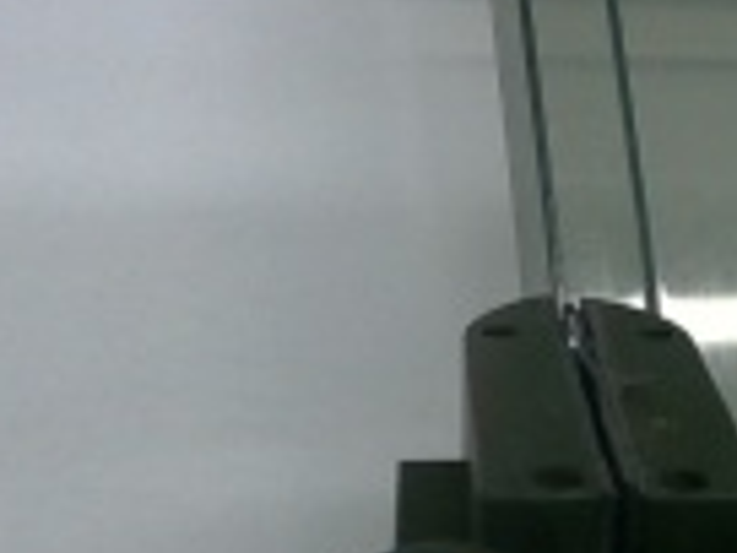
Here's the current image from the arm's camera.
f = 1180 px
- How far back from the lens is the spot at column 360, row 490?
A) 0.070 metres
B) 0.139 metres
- B)
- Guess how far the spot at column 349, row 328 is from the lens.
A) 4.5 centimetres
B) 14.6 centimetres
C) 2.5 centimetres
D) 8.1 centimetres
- B)
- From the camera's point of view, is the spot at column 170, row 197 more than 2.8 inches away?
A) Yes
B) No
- A)
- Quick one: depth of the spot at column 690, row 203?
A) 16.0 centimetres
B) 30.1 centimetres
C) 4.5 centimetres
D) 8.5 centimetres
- A)
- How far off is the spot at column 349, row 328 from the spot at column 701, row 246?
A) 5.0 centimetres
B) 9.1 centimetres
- A)
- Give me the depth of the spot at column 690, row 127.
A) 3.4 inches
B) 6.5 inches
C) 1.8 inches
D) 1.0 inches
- B)
